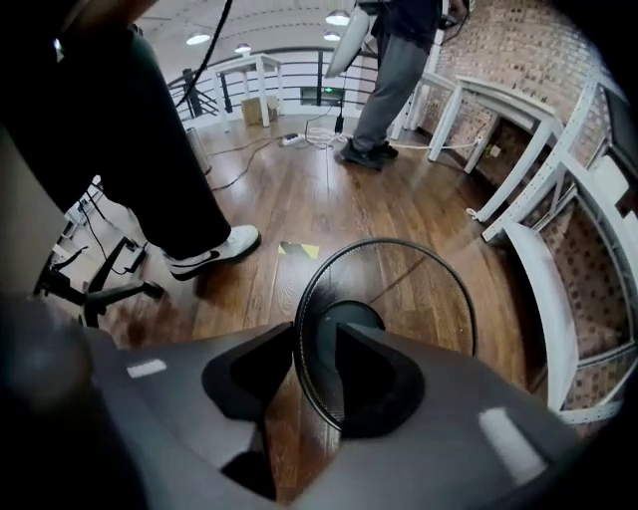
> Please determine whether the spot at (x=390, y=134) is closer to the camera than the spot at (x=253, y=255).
No
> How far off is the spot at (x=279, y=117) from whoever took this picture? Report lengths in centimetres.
162.0
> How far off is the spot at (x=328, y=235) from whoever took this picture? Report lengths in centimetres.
52.9
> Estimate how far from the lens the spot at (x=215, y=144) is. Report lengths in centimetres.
109.1
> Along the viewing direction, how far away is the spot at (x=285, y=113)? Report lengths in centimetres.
175.1
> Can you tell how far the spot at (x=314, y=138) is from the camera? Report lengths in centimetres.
105.8
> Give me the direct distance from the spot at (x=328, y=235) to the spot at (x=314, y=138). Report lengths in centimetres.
101.0
